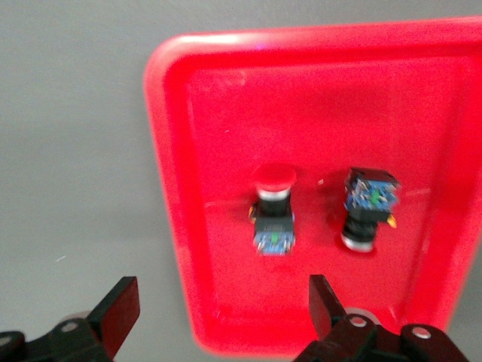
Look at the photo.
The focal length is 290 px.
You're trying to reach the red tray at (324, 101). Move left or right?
Right.
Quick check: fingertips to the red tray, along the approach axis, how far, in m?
0.079 m.
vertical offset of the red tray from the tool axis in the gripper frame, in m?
Up by 0.122 m.
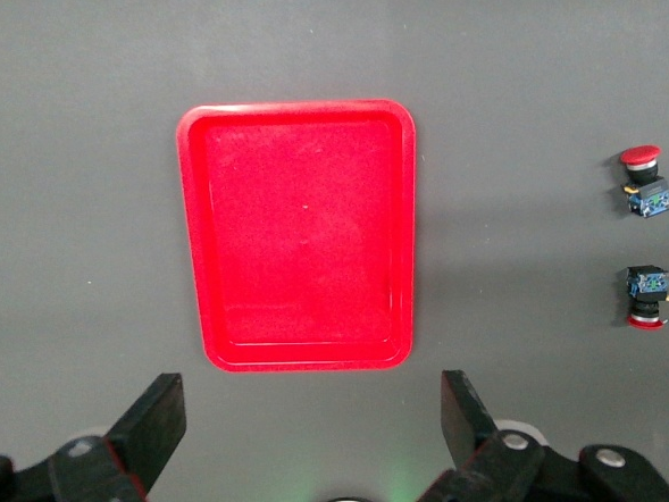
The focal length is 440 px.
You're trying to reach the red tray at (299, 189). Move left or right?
Left.
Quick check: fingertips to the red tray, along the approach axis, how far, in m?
0.375 m.
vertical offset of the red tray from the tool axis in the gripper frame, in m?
Up by 0.084 m.
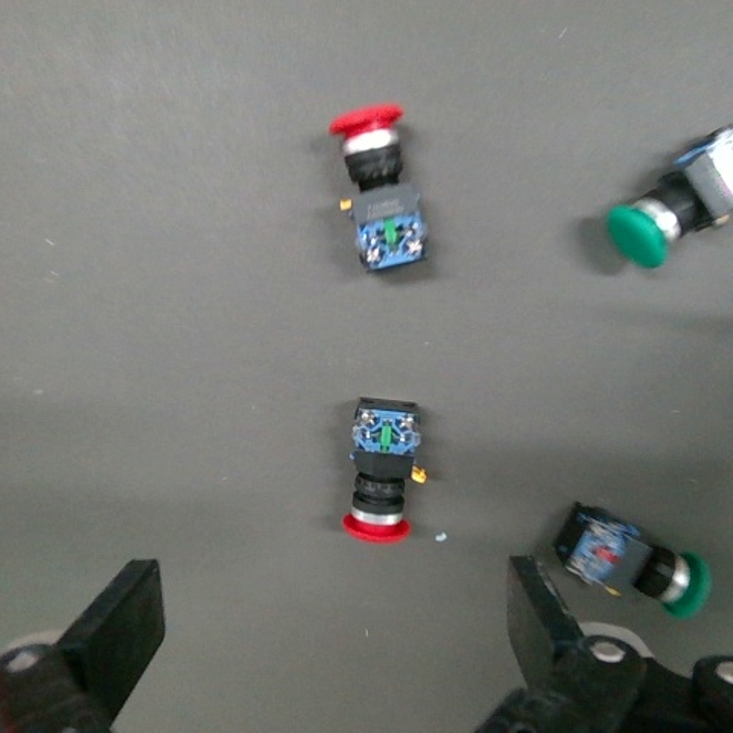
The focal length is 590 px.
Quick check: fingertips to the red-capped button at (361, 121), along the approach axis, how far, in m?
0.138 m.
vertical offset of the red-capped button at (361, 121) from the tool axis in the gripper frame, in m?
Up by 0.173 m.
